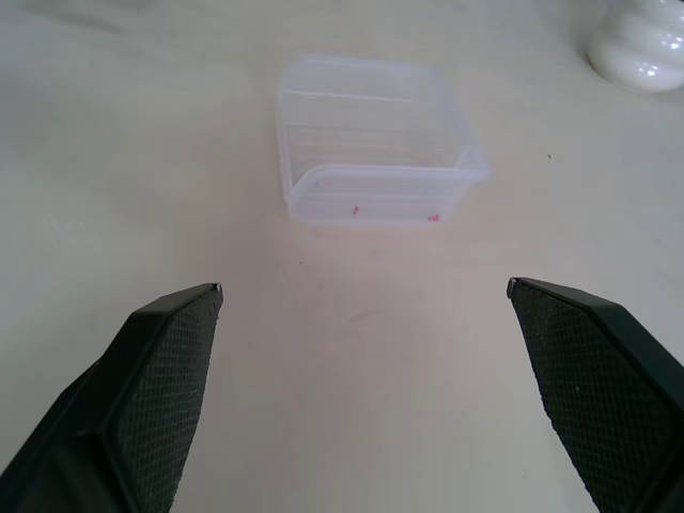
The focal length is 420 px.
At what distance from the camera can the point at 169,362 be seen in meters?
0.07

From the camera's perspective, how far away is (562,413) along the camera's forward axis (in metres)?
0.08

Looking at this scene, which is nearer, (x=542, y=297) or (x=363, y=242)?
(x=542, y=297)

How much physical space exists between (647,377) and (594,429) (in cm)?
1.5

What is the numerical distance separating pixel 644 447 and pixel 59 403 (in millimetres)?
84

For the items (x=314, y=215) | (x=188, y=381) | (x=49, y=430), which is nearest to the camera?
(x=49, y=430)

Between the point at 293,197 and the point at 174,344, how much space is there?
14.4 cm

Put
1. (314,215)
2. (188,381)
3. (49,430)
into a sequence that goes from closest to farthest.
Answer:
(49,430) < (188,381) < (314,215)

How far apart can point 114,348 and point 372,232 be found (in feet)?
0.57

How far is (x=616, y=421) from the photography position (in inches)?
2.57

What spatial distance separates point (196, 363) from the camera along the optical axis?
0.09 m

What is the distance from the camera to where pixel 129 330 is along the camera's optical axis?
2.75 inches

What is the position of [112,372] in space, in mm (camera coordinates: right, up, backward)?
(-33, -17, -62)

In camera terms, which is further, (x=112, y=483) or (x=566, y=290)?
(x=566, y=290)

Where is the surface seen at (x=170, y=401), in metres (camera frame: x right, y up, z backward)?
(-0.028, -0.025, -0.071)

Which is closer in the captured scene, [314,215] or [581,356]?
[581,356]

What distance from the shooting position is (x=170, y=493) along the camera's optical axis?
71mm

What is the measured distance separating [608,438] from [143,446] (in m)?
0.07

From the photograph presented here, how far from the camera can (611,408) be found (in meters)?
0.07

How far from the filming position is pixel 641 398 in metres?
0.06

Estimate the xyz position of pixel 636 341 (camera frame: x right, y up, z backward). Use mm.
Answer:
(48, -14, -66)

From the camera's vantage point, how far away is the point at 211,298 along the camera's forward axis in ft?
0.32
